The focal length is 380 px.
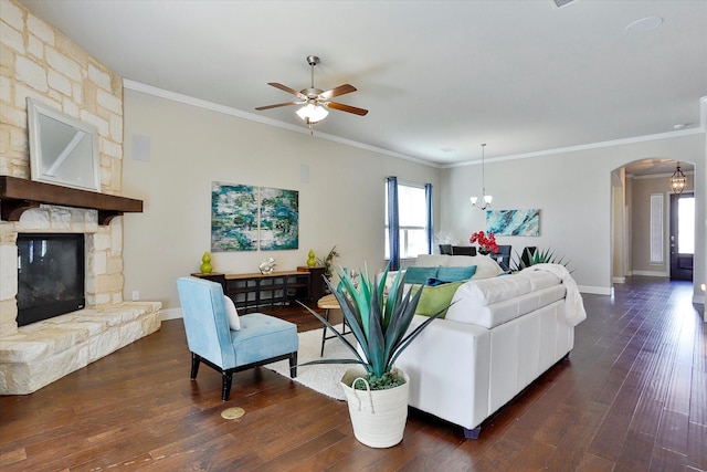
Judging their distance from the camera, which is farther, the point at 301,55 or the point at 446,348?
the point at 301,55

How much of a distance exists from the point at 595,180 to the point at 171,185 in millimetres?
7406

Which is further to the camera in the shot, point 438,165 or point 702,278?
point 438,165

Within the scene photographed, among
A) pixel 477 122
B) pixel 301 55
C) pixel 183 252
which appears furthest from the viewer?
pixel 477 122

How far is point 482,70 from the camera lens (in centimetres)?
417

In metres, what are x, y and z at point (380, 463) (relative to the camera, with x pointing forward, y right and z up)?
(1.95, 0.14, -1.16)

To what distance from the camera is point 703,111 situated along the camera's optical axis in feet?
17.1

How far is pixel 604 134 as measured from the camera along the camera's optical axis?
21.8ft

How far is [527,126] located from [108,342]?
254 inches

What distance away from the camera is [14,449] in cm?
206

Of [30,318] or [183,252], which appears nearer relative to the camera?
[30,318]

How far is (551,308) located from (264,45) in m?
3.50

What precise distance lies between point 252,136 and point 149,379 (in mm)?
3855

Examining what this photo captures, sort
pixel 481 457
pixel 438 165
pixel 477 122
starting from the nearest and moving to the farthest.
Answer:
1. pixel 481 457
2. pixel 477 122
3. pixel 438 165

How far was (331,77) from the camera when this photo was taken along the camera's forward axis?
4.37 m

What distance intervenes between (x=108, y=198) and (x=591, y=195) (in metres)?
7.91

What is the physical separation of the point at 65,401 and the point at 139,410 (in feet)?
1.91

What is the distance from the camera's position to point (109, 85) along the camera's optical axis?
4.34 m

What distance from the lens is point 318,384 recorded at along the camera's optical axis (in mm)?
2955

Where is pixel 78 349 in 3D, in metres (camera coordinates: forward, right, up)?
(3.21, -2.31, -0.96)

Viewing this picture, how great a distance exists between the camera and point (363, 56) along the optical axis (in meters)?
3.87

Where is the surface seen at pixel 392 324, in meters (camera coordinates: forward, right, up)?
(2.09, 0.21, -0.48)

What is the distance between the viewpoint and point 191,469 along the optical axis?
1904 millimetres
